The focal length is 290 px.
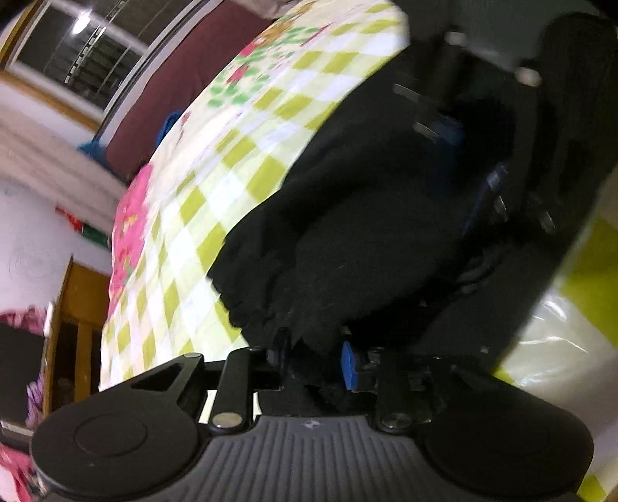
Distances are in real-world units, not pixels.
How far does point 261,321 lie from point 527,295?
0.17 m

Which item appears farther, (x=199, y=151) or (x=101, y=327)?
(x=101, y=327)

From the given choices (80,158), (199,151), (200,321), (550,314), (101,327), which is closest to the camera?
(550,314)

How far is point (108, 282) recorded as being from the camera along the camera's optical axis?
1.15 metres

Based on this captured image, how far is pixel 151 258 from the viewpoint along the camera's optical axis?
47.5 cm

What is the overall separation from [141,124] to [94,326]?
1.40 metres

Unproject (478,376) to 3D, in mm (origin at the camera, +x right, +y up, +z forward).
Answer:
(49, -31, 73)

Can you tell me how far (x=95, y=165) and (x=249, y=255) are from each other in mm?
2131

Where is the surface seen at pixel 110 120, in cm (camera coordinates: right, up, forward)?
(-147.2, 110.9, 151.1)

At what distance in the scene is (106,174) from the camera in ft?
5.23

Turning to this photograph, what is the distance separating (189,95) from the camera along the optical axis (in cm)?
153.7

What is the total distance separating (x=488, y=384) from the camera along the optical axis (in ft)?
0.22

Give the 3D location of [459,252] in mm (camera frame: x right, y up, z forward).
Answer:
(74, 10, 134)

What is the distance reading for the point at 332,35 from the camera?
1.325 feet

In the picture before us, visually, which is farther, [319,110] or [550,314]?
[319,110]

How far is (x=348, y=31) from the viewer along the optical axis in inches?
14.76

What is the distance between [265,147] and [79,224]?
2192mm

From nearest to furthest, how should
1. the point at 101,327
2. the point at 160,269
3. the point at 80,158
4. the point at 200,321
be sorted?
the point at 200,321 → the point at 160,269 → the point at 101,327 → the point at 80,158

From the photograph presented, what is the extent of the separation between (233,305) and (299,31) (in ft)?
2.27

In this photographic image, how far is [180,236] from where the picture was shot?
1.274 feet

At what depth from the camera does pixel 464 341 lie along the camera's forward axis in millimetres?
134

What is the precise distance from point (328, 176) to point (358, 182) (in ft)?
0.07
